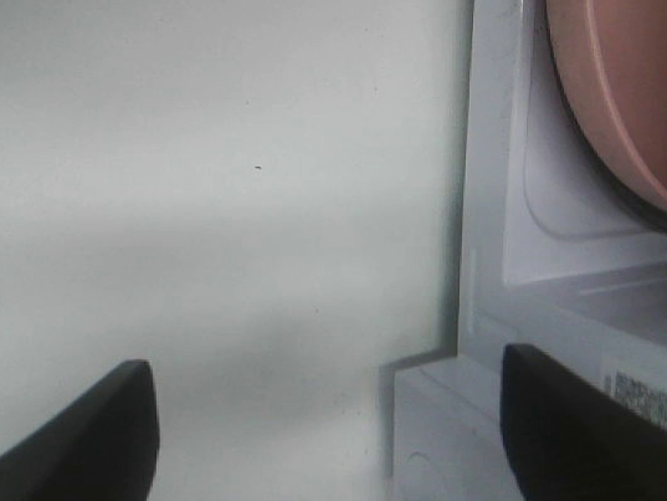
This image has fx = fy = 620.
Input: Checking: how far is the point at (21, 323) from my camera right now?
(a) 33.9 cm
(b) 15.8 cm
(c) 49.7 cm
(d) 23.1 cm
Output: d
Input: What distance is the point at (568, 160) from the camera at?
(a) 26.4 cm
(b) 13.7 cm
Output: a
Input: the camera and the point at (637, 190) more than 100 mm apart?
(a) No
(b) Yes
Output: b
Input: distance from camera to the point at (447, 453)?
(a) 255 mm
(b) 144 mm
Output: a
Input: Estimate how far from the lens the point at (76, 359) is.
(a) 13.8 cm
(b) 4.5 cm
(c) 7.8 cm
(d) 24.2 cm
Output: d
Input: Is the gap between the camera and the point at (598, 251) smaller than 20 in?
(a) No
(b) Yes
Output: b
